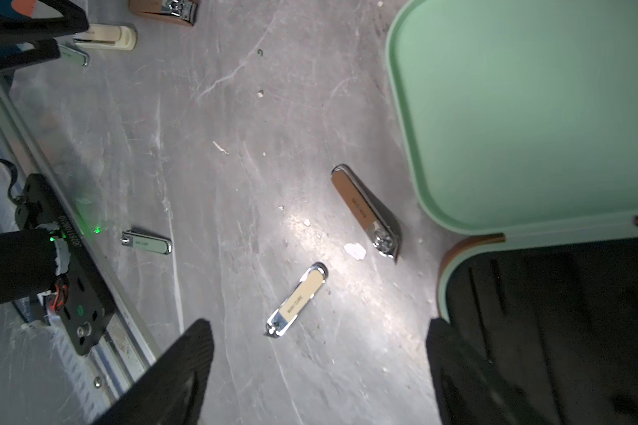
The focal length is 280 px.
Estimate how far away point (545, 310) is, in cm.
12.2
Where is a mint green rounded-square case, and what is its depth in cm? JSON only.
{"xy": [544, 87], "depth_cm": 12.8}
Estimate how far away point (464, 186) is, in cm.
14.1
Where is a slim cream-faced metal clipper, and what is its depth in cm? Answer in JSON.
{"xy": [297, 300], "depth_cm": 18.0}
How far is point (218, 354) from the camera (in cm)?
21.4
